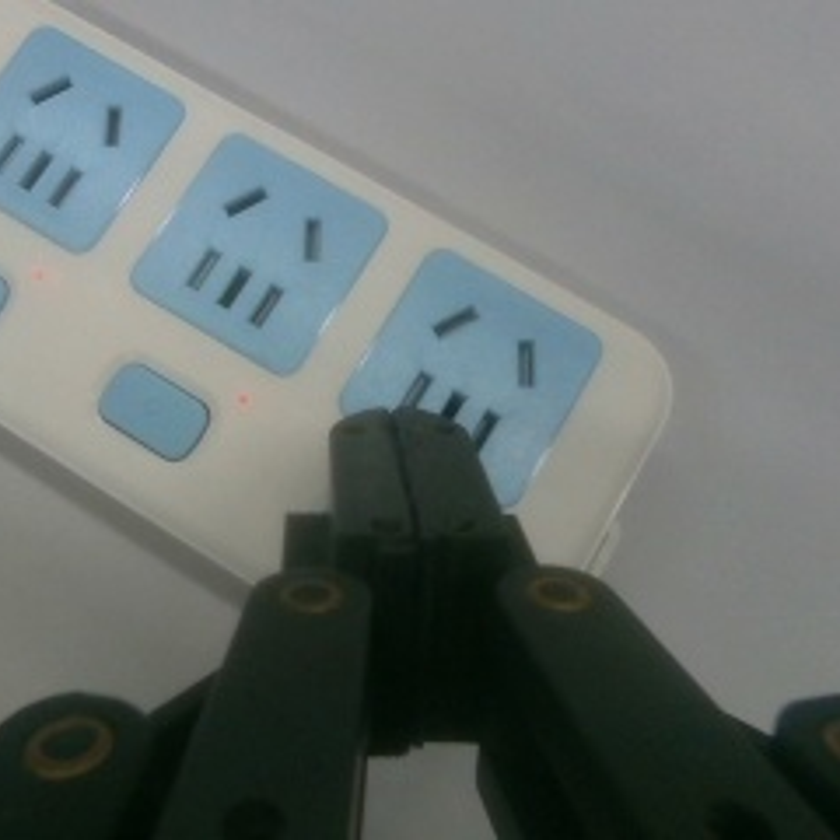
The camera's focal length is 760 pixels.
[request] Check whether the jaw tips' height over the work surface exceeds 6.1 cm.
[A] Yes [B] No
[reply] B
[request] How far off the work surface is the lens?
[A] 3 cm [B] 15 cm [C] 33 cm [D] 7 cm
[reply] B
